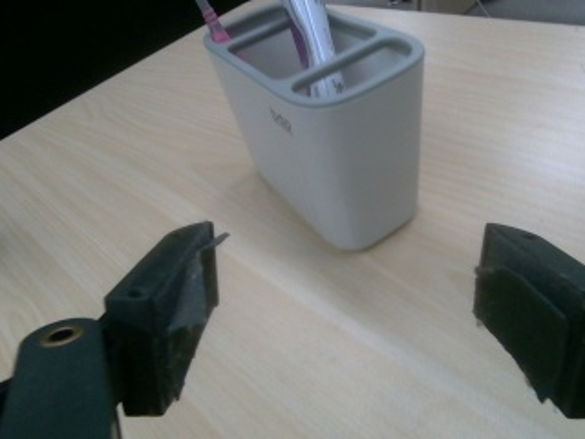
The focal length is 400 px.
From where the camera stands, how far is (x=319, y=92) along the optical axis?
0.672 feet

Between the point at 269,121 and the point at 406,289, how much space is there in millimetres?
126

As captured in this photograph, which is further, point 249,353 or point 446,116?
point 446,116

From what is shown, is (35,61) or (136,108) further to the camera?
(35,61)

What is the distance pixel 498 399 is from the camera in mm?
181

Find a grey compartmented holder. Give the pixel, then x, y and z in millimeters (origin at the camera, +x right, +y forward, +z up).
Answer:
[335,138], at (20, 187, 38)

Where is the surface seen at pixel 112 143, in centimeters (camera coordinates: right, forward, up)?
(-19.0, 42.7, 8.0)

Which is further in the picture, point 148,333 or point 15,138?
point 15,138

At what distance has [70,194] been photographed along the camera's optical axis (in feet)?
1.244

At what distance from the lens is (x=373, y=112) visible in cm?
18.5

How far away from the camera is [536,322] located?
2.88 inches

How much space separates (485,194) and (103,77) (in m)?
0.582

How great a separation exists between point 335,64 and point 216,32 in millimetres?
96

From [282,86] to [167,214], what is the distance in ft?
0.578

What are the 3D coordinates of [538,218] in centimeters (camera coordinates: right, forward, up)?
(15.7, 24.5, 0.1)

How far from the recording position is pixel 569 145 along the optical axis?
282 millimetres

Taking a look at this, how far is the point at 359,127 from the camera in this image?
0.612ft

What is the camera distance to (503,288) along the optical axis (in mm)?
83
